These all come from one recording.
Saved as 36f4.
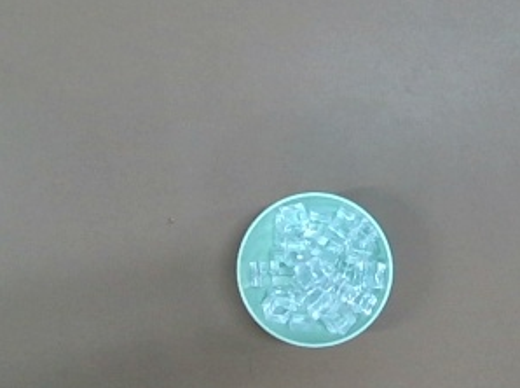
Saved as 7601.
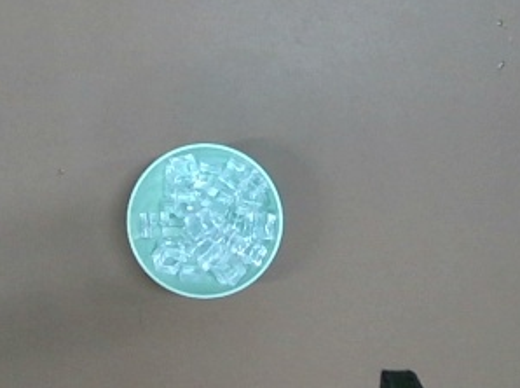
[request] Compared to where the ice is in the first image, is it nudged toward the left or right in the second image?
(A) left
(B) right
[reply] A
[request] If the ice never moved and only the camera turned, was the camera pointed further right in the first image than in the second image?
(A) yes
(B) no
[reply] B
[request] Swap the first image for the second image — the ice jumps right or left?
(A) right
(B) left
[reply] B
